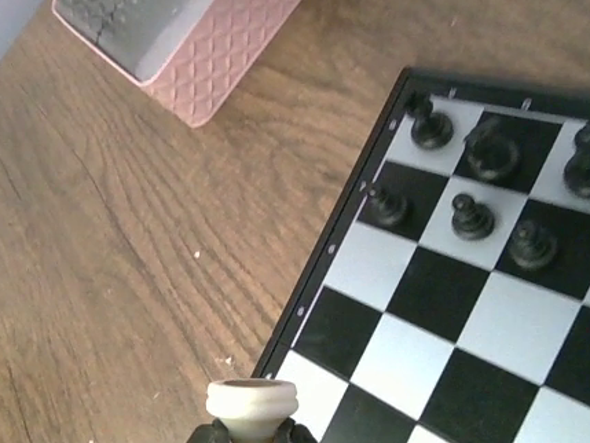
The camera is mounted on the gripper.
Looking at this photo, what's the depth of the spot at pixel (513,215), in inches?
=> 8.4 inches
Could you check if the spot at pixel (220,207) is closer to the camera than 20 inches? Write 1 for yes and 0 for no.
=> 1
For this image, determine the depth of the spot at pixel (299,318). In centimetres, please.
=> 24.4 centimetres
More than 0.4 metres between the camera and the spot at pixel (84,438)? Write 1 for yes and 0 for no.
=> 0
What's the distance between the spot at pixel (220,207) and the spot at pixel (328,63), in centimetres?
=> 10.1 centimetres
